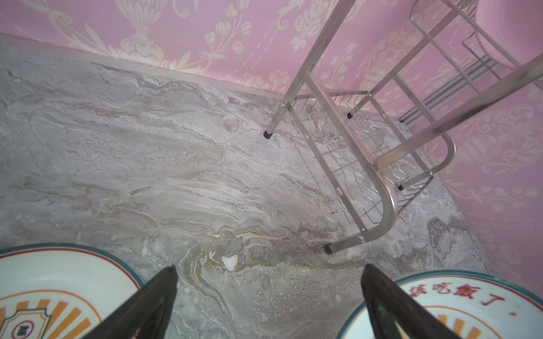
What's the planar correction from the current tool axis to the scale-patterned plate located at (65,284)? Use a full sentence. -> It's 0.192 m left and 0.087 m down in the gripper's frame.
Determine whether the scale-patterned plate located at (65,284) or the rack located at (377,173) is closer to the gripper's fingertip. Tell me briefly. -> Pretty sure it's the rack.
